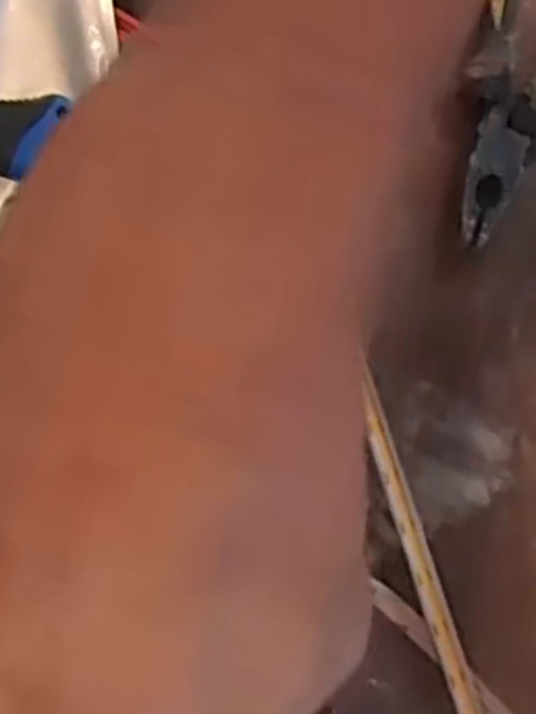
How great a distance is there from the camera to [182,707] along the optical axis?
0.432 feet

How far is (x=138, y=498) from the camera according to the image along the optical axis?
12.9 centimetres

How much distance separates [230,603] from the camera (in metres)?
0.13

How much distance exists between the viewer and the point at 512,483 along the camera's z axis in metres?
0.43

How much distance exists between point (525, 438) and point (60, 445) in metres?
0.35

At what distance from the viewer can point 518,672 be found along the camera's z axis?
41.9cm

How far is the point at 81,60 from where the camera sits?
1.418ft

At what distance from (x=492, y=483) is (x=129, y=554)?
0.33 metres

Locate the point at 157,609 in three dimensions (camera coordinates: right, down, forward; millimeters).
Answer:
(-15, 35, 130)

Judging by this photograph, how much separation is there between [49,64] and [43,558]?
1.146 feet

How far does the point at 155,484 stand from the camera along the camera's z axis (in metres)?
0.13

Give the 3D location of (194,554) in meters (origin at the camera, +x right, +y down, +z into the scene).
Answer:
(-0.010, 0.028, 0.131)

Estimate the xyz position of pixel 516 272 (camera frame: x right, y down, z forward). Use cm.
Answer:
(12.2, -4.1, 44.9)

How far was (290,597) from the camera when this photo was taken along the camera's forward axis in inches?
5.53

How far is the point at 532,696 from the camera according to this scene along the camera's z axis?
41.8 centimetres
